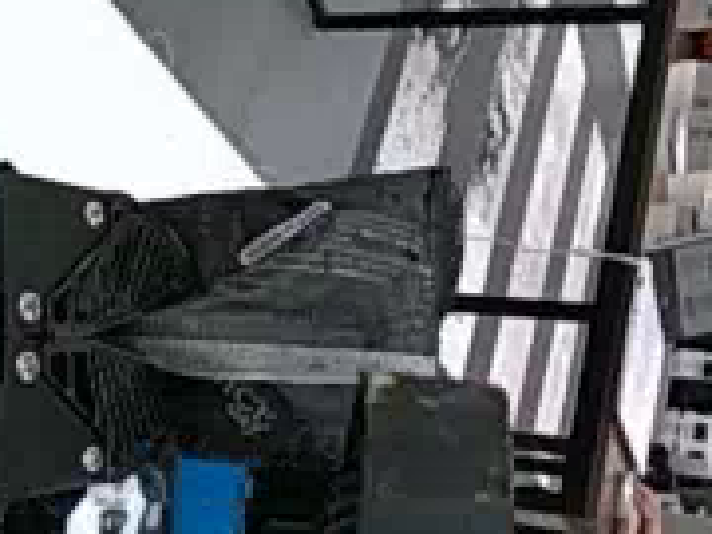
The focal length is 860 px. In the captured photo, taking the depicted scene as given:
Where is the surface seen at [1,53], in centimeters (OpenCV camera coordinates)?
(-18.2, -11.0, 48.3)

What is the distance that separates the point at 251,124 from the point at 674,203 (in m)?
0.992

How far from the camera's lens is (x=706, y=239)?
1192 millimetres

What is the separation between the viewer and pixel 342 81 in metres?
2.385

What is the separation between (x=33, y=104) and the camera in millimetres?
502

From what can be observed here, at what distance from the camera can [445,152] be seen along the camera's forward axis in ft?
10.038

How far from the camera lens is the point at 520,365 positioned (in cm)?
408.4

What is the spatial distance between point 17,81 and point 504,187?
3309 millimetres

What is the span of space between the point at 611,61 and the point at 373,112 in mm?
3345

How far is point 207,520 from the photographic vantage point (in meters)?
0.560

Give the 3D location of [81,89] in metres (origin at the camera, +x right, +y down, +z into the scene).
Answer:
(-0.157, -0.102, 0.532)

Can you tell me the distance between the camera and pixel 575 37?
457.7 cm

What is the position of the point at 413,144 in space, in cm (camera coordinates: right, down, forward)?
(19.5, -39.2, 280.7)

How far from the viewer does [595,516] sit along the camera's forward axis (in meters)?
1.095

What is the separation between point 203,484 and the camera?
0.570m
